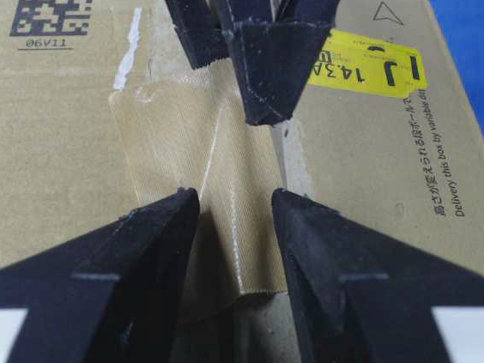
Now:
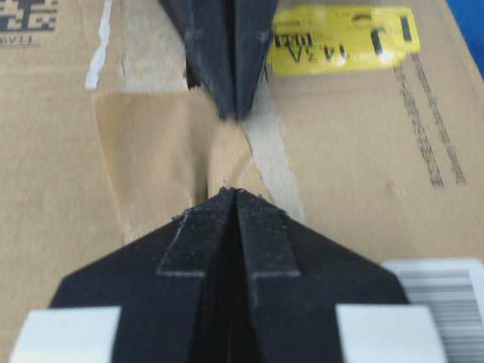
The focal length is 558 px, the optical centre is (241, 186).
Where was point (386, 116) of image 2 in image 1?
[394, 145]
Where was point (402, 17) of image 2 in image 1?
[412, 57]
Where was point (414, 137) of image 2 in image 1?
[421, 166]
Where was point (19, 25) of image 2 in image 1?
[53, 29]
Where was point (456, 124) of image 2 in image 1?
[458, 158]
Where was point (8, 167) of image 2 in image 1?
[34, 161]
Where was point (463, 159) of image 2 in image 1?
[464, 191]
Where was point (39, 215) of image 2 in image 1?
[61, 208]
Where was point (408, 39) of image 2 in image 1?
[417, 77]
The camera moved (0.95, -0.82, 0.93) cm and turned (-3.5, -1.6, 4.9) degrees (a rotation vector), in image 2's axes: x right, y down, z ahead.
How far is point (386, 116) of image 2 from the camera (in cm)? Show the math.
Match in image 1: (394, 145)
Lens distortion: small
Corrected for the turn = (394, 145) rotated by (3.5, 1.6, -4.9) degrees = (406, 96)
Shift in x = 406 - 386 = 20 px
Pixels from centre = 406 - 241 = 165 px
Depth = (focal length * move right - pixels from centre * move ahead) / shift = (558 * 0.95 - 165 * 0.93) / 20 = (530.1 - 153.45) / 20 = 376.65 / 20 = 18.8 cm
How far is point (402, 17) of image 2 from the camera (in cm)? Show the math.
Match in image 1: (412, 57)
Lens distortion: small
Corrected for the turn = (412, 57) rotated by (3.5, 1.6, -4.9) degrees = (419, 4)
Shift in x = 419 - 402 = 17 px
Pixels from centre = 419 - 241 = 178 px
Depth = (focal length * move right - pixels from centre * move ahead) / shift = (558 * 0.95 - 178 * 0.93) / 17 = (530.1 - 165.54) / 17 = 364.56 / 17 = 21.4 cm
